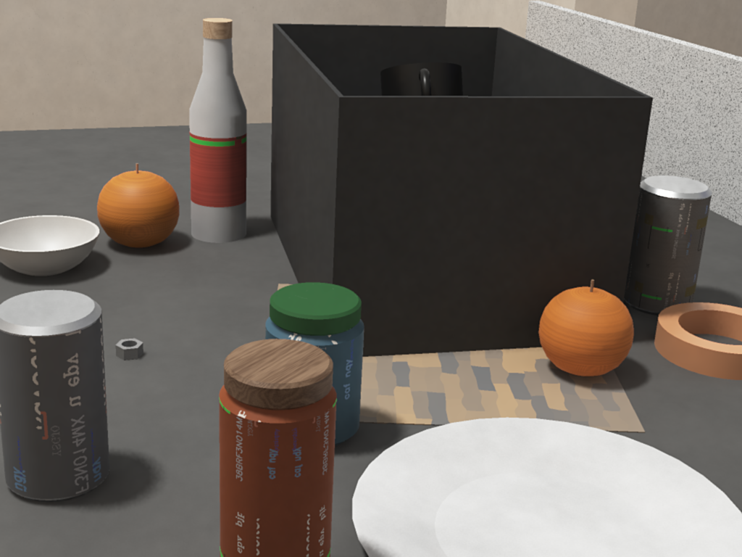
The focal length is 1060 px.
Input: In terms of distance from the camera, does the nut at pixel x=129, y=349 exceed the bowl at pixel x=46, y=239?
Output: No
Input: Depth to the bottle at pixel x=218, y=142, please. I need it in millimeters. Leave out the unit.
Output: 1096
Input: Between the spot at x=293, y=281 and the jar at pixel x=277, y=450, which is further from where the shot was taken?
Output: spot at x=293, y=281
